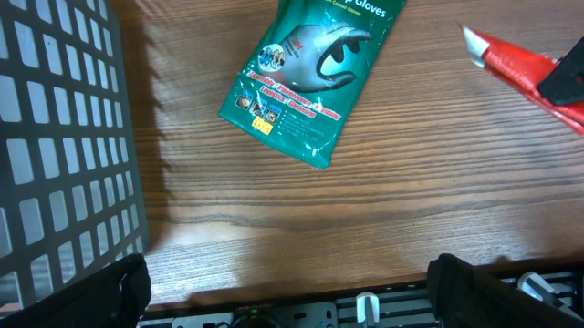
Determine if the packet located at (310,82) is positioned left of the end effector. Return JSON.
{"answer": false}
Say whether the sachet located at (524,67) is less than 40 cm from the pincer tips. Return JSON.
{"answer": true}
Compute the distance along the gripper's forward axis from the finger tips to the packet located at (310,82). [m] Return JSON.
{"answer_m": 0.271}
